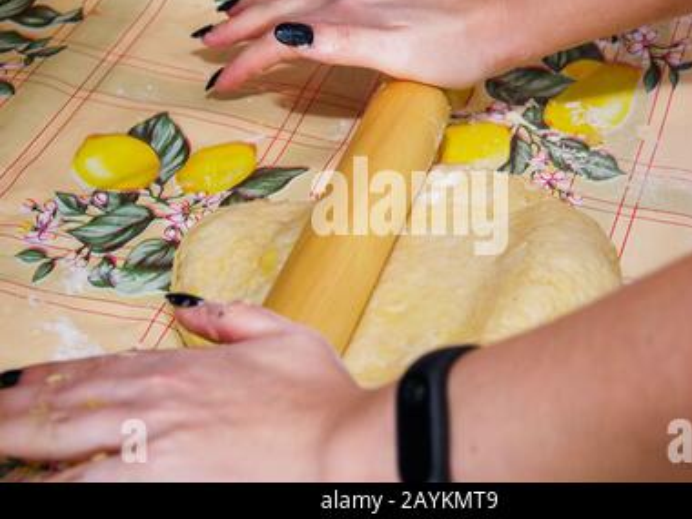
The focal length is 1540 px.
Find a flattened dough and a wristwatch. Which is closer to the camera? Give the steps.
Flattened dough: pixel (421, 274), depth ≈ 86.1 cm
Wristwatch: pixel (425, 417), depth ≈ 68.2 cm
Comparison: 68.2 < 86.1
Closer to the camera: wristwatch
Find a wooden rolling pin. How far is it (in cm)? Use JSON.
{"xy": [361, 259], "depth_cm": 83.3}
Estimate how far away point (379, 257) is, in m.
0.850
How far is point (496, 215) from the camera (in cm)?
89.6
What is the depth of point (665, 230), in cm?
95.4
